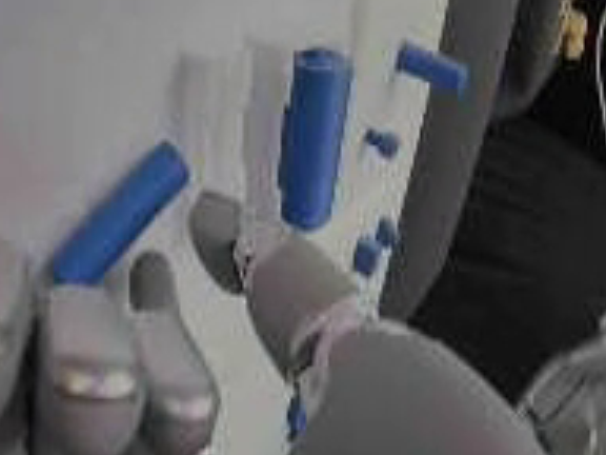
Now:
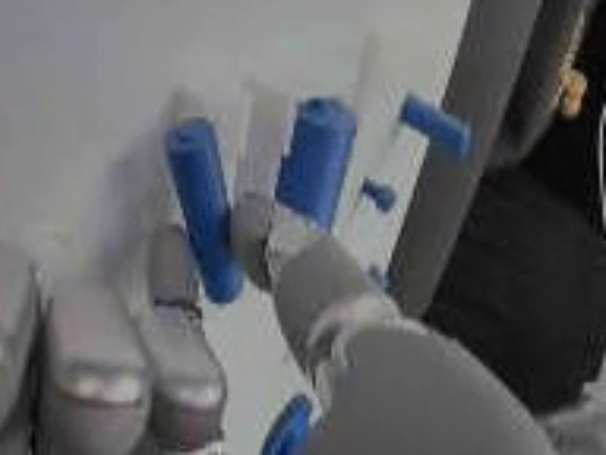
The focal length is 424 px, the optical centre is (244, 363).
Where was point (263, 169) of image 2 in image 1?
[267, 119]
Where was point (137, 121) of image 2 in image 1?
[139, 92]
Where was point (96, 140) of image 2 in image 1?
[101, 114]
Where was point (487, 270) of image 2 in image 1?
[500, 220]
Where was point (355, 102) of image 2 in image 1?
[350, 51]
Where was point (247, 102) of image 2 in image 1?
[248, 58]
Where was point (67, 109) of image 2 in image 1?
[72, 86]
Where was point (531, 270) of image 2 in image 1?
[544, 216]
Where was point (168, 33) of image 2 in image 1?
[163, 4]
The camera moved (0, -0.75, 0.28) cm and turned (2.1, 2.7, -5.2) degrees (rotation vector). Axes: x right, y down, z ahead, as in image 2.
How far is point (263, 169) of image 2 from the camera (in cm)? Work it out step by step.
Same point in image 1: (267, 119)
Lens distortion: too large to triangulate
Depth ≈ 16.8 cm
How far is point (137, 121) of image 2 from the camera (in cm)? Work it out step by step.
Same point in image 1: (139, 92)
Lens distortion: too large to triangulate
Depth ≈ 11.6 cm
